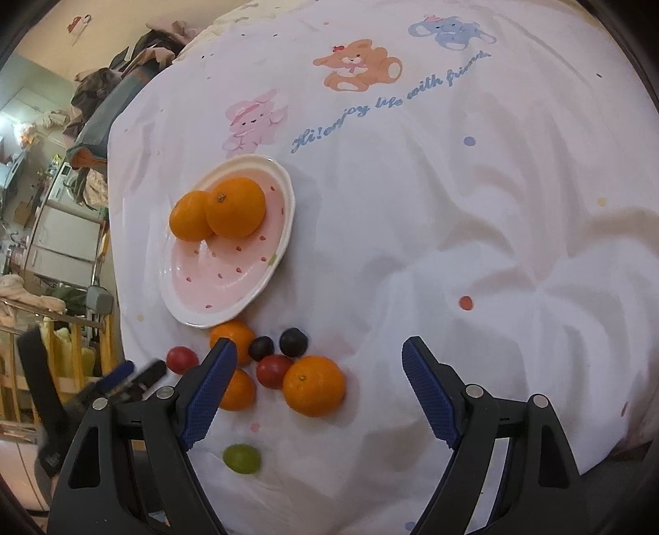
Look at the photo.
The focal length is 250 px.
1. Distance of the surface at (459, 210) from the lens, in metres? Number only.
0.163
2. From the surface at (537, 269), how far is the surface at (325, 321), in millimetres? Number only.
165
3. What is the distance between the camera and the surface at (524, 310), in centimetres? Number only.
12.7
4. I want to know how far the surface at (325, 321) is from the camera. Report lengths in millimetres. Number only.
193
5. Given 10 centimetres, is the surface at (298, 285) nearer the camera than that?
No.
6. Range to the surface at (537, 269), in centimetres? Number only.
12.9
